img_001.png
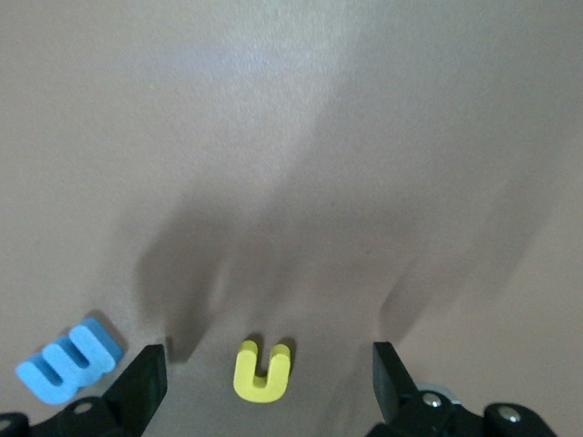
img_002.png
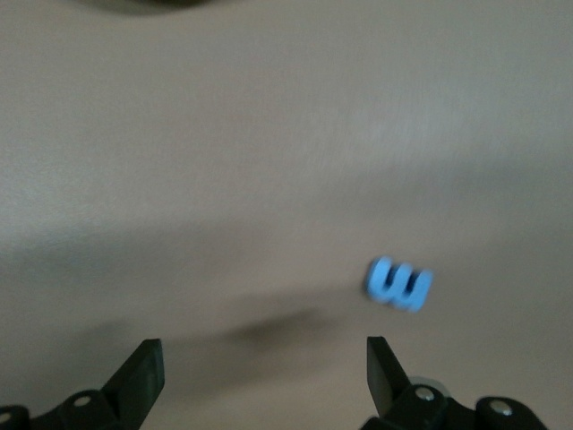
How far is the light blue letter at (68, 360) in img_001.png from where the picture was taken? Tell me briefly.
0.144 metres, roughly.

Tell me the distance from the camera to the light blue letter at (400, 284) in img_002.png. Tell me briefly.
Around 0.212 metres.

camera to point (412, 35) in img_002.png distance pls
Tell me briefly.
0.210 metres.

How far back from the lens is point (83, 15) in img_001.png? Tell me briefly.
It's roughly 0.132 metres from the lens.

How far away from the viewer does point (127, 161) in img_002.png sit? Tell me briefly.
Around 0.203 metres.

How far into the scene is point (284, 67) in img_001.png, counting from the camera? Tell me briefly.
About 0.138 metres.

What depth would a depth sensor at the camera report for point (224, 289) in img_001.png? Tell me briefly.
Around 0.150 metres.

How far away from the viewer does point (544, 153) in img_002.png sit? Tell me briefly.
I'd estimate 0.221 metres.

